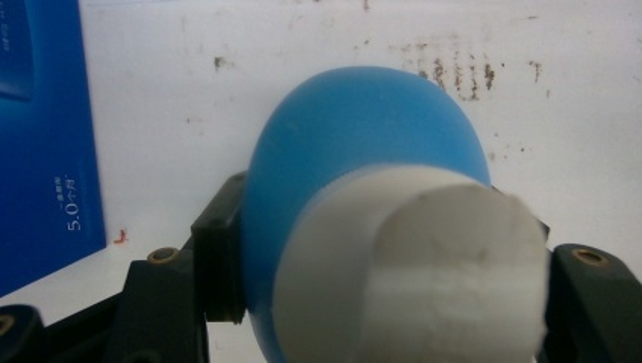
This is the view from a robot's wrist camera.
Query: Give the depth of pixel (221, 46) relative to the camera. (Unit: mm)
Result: 213 millimeters
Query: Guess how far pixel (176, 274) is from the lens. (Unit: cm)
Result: 7.0 centimeters
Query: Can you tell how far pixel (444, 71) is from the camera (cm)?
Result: 22.0 centimeters
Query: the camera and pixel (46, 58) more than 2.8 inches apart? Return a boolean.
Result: true
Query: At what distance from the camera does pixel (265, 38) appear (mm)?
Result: 213 millimeters
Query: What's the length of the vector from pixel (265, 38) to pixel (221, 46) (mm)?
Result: 29 millimeters
